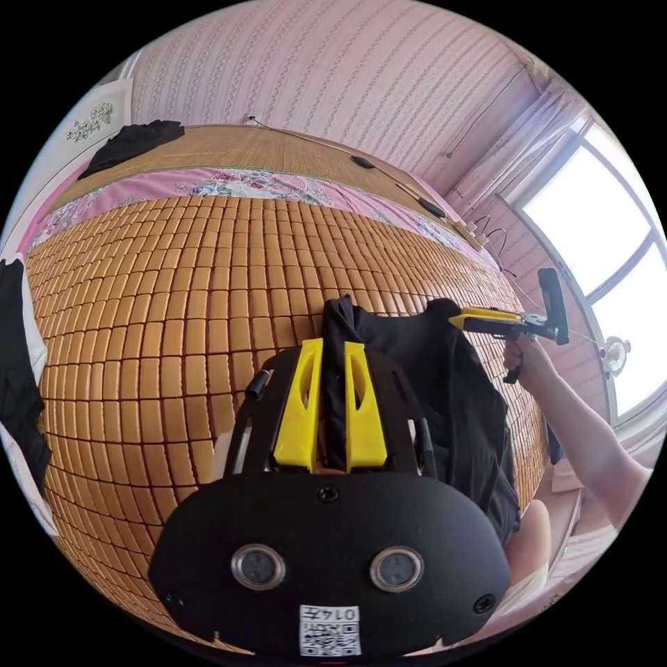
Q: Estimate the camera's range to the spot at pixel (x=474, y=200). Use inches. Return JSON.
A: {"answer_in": 45.3}
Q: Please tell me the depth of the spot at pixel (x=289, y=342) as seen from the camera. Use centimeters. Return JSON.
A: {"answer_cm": 21.9}
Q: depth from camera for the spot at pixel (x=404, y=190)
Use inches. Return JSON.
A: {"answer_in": 29.2}
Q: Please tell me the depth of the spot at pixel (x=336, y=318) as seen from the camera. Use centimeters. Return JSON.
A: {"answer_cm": 23.5}
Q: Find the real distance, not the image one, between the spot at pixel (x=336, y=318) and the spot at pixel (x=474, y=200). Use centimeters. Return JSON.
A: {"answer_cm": 188.1}
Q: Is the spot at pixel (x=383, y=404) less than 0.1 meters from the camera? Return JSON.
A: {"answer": true}
